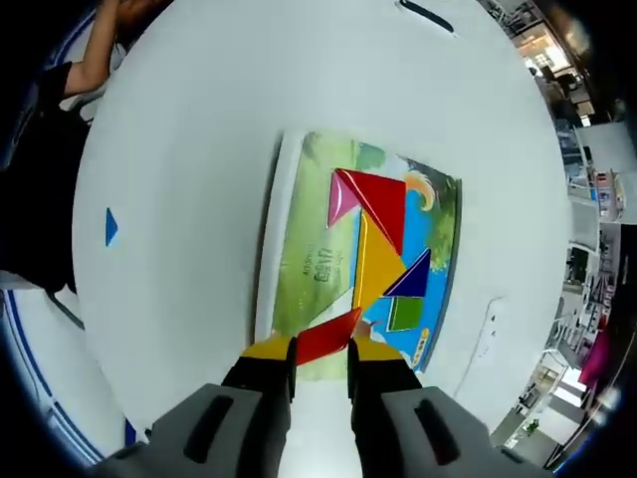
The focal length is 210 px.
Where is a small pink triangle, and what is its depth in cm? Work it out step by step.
Position in the image: (343, 201)
Edges: (330, 199), (359, 201)
Apparent size = √((359 − 330)² + (201 − 199)²) = 29 px
Physical size ≈ 2.2 cm
Depth = focal length × physical size ÷ apparent size = 210 × 2.2 ÷ 29 = 15.9 cm
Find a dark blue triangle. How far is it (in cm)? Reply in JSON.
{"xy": [410, 284], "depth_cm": 16.3}
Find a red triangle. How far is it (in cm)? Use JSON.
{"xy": [381, 194], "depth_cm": 15.7}
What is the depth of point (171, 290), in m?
0.151
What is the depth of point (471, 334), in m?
0.219
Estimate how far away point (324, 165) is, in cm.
14.8
